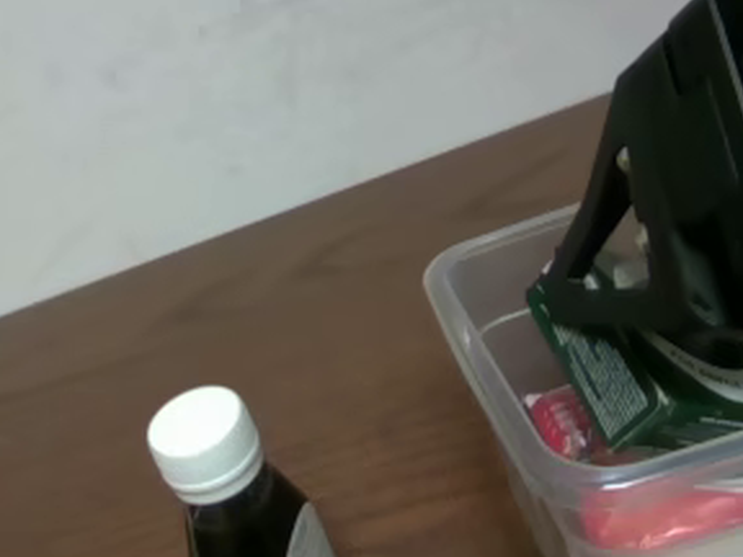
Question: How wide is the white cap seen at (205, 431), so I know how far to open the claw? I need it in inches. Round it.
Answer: about 1 in

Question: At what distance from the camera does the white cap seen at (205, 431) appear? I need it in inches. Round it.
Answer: about 9 in

